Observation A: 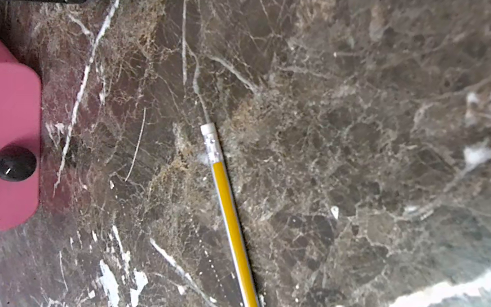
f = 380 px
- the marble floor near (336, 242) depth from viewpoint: 16.3 cm
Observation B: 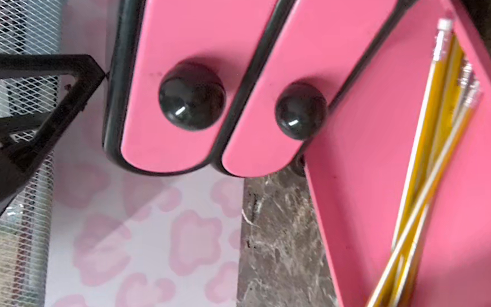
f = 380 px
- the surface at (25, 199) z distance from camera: 44.3 cm
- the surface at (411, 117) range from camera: 24.0 cm
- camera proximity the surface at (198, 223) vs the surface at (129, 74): The surface at (129, 74)
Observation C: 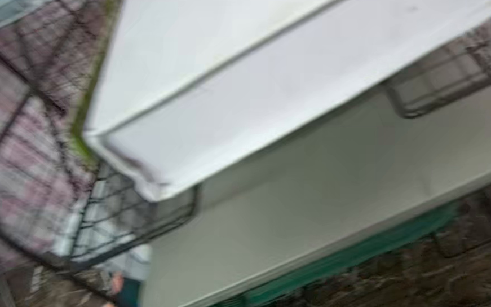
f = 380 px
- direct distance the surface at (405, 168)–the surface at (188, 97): 10.7 cm
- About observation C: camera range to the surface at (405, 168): 18.1 cm
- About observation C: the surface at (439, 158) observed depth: 17.3 cm
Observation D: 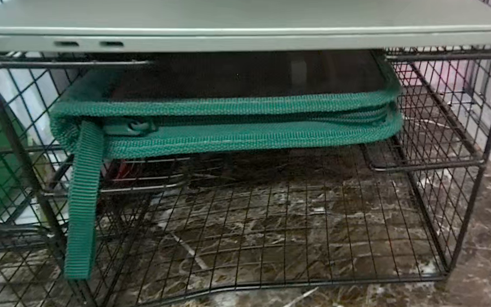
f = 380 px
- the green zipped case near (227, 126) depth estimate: 21.4 cm
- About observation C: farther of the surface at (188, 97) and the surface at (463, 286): The surface at (463, 286)
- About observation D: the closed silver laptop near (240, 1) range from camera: 17.9 cm
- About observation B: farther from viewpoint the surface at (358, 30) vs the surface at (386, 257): The surface at (386, 257)
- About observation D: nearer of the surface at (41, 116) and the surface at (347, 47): The surface at (347, 47)
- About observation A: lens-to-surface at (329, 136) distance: 15.6 cm
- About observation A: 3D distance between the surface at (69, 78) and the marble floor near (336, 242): 27.4 cm
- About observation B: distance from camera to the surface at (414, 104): 23.7 cm
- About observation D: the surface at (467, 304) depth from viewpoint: 21.4 cm
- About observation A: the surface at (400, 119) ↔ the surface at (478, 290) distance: 6.2 cm
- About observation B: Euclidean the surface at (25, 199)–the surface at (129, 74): 29.5 cm
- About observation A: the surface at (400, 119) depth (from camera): 12.8 cm
